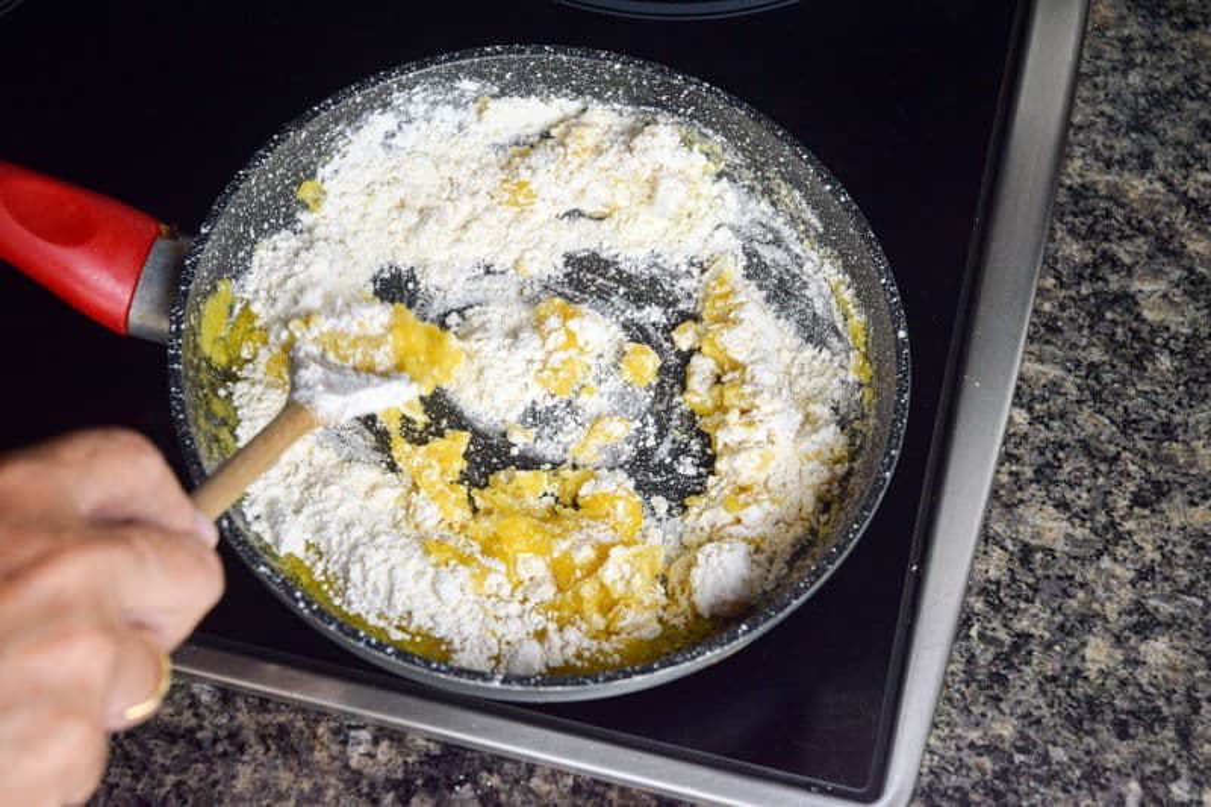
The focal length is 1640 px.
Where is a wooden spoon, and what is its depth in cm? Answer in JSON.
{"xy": [298, 420], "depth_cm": 56.5}
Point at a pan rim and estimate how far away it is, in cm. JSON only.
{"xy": [550, 682], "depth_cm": 54.5}
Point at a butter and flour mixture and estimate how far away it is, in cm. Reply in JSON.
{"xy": [542, 380], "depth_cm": 65.9}
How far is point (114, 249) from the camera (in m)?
0.606
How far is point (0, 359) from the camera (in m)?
0.660
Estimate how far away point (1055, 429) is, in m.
0.637
